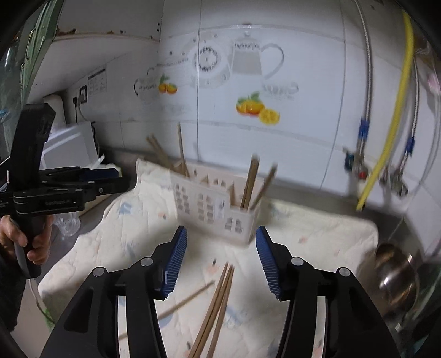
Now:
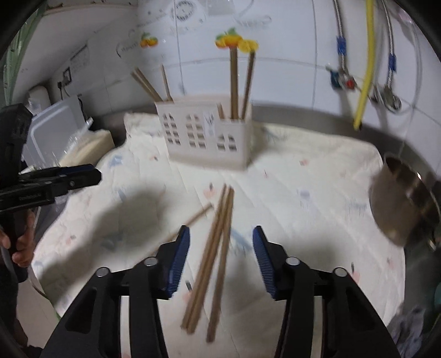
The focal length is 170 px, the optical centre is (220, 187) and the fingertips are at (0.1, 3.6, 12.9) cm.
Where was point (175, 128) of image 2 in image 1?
[187, 199]
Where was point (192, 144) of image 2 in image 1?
[201, 218]
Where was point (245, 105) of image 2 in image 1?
[257, 200]
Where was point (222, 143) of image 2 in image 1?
[229, 225]
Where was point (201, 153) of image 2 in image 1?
[208, 226]
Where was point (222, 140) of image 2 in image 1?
[229, 223]
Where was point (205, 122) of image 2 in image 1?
[216, 206]
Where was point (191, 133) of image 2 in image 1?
[202, 209]
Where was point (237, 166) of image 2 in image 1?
[240, 243]
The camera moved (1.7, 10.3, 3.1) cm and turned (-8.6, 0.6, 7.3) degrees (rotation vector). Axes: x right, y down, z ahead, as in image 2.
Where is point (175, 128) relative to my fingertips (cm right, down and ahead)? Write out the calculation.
In image 1: (187, 199)
Lens distortion: too large to triangulate
Depth by eye ≈ 32.3 cm
Right of the camera ≈ -9.0 cm
Down from the camera ≈ -12.0 cm
Offset = (right, down, depth) - fingertips = (-9.0, -12.0, 32.3) - (0.1, 3.6, 12.9) = (-9.1, -15.6, 19.4) cm
Is that point where the fingertips would close? no
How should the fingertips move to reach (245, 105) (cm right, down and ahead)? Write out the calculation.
In image 1: (257, 200)
Lens distortion: too large to triangulate
Depth by eye ≈ 24.0 cm
Right of the camera ≈ 3.9 cm
Down from the camera ≈ -12.6 cm
Offset = (right, down, depth) - fingertips = (3.9, -12.6, 24.0) - (0.1, 3.6, 12.9) = (3.8, -16.2, 11.1) cm
Is that point where the fingertips would close? no
